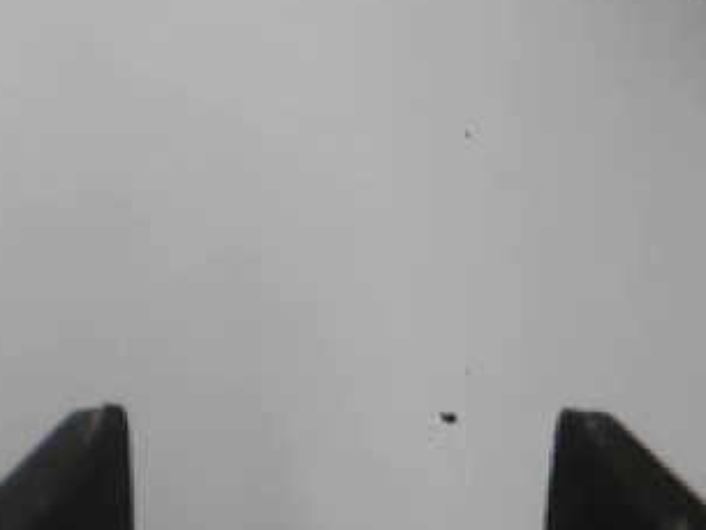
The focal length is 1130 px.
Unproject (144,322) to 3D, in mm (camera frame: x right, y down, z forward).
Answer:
(-57, 16, 311)

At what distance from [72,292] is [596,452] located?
9.03 inches

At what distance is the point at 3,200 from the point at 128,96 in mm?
48

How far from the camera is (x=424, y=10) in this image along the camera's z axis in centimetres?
35.3

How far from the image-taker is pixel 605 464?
105 mm

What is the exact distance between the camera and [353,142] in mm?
335

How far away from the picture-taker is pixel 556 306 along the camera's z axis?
325 millimetres

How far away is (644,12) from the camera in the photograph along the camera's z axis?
1.204 ft

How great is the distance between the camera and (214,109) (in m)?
0.337

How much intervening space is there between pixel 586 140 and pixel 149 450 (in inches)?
6.24

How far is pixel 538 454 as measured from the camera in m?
0.310

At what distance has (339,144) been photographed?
0.334 meters

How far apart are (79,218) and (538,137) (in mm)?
138

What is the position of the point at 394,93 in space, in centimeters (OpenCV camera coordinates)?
(1.3, -5.2, 34.1)

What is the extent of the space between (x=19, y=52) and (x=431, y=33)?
126mm

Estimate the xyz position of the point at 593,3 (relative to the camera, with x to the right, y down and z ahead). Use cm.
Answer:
(7.8, -8.4, 36.5)

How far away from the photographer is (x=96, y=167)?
32.8 centimetres

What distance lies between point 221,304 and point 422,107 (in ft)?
0.281
